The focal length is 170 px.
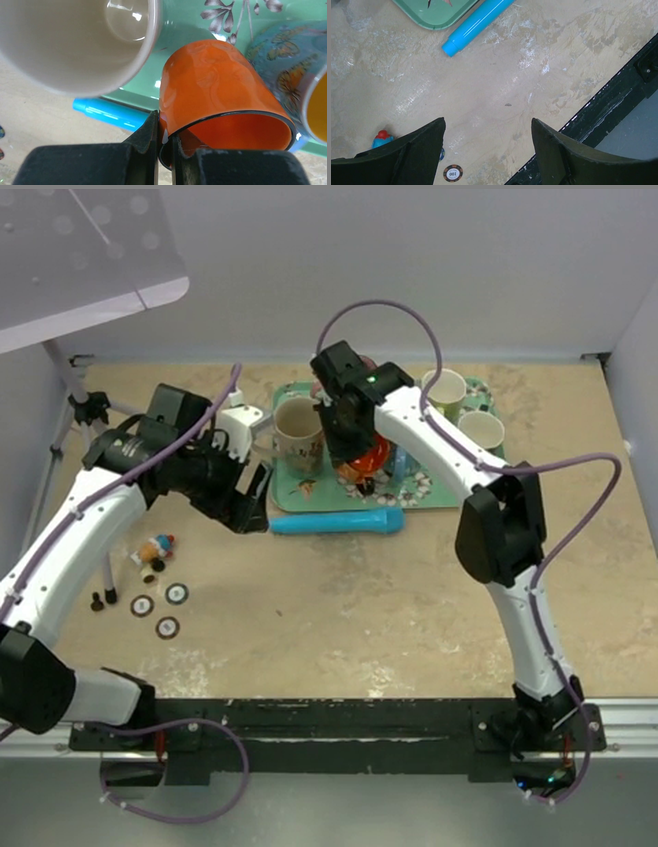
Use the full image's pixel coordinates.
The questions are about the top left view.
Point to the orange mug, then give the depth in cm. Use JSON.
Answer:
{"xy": [208, 85], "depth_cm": 10.0}

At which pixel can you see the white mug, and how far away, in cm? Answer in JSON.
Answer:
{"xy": [69, 42], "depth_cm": 12.5}

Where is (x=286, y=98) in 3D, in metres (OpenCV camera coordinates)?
(0.091, 0.003, 0.126)

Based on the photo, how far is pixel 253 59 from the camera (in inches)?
7.25

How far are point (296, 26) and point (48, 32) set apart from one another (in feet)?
0.667

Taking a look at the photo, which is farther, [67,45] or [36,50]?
[67,45]

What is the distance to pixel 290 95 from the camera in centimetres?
12.1

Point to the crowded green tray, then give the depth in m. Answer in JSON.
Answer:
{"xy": [181, 27], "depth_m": 0.202}

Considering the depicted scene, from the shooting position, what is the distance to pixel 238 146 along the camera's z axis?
0.137 metres

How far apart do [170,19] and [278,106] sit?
15.4cm

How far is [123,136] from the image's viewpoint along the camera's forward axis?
0.288 m

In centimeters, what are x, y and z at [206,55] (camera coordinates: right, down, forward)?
(2.9, -2.8, 12.0)

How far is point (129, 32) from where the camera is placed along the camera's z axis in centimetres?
21.0

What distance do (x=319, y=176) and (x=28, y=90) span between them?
50.9cm

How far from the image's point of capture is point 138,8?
19.8 centimetres

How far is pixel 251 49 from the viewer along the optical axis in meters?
0.198

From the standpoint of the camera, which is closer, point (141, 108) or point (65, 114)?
point (141, 108)

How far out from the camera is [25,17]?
0.318ft

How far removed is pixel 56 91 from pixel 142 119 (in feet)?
0.493

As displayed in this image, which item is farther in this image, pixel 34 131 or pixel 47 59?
pixel 34 131
